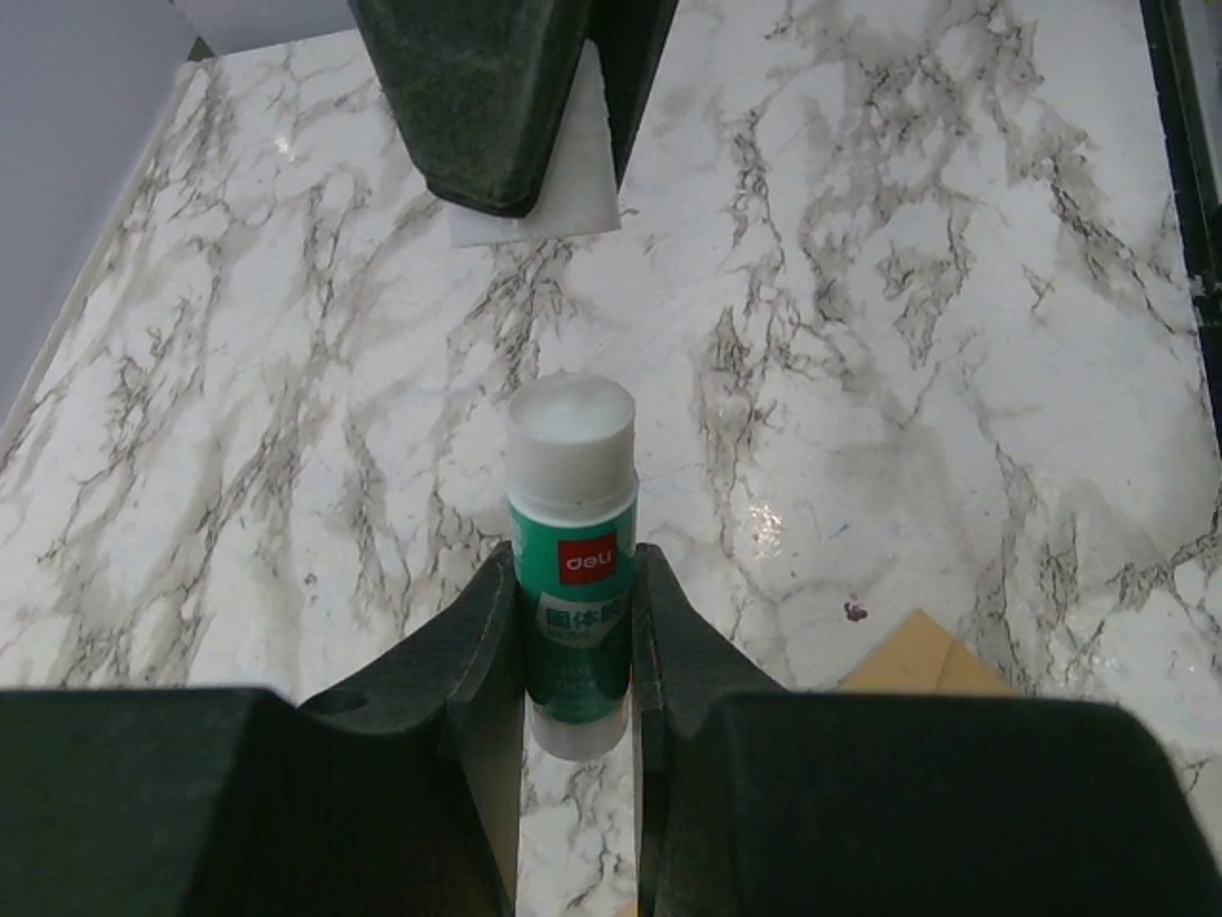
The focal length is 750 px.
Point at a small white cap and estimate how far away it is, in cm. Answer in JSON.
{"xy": [569, 419], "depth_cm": 9.8}
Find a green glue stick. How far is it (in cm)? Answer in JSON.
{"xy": [569, 482], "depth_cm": 10.0}
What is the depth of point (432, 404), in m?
0.424
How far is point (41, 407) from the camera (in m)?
0.525
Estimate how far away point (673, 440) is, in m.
0.372
